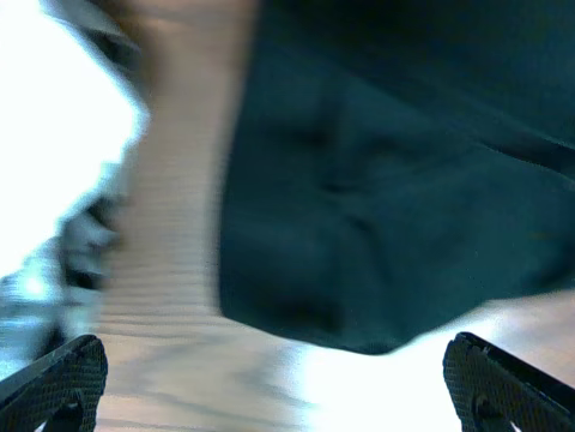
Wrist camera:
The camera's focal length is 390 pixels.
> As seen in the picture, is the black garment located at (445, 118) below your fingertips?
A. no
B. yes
A
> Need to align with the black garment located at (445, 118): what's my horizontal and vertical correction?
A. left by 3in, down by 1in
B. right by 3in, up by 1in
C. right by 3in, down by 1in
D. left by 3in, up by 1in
B
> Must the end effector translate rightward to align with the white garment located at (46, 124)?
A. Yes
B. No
B
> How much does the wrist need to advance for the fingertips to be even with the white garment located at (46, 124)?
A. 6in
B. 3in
B
